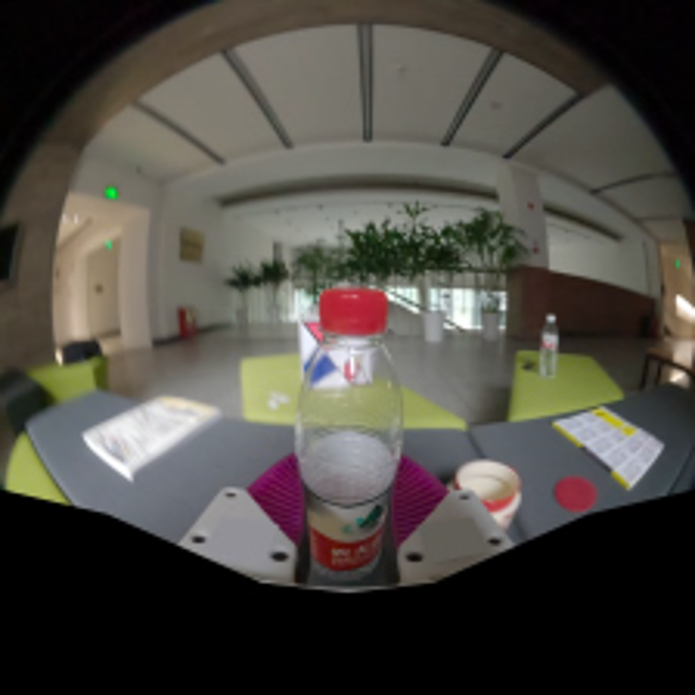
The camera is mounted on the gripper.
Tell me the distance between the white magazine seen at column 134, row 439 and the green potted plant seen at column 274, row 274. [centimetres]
about 580.9 cm

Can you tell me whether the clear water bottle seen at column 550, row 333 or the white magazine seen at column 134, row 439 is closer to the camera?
the white magazine

